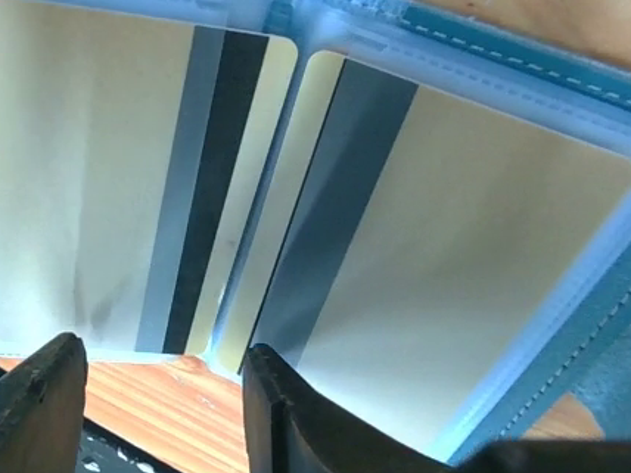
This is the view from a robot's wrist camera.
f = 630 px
(1) How far does the camera sit from point 280,15? Tell me briefly.
Solution: Measured from the camera, point 280,15 is 0.113 meters away.
(2) how far away is point 630,177 from point 283,420
Answer in a sentence.
Solution: Measured in 3D, the distance from point 283,420 to point 630,177 is 0.065 meters.
(3) I want to know how far point 277,298 is from the camera. Answer in a sentence.
Solution: The estimated depth of point 277,298 from the camera is 0.142 meters.
(4) Point 328,190: less than 0.05 meters from camera? Answer yes or no.
Solution: No.
(5) the depth at point 283,420? Tell me briefly.
Solution: The depth at point 283,420 is 0.093 meters.
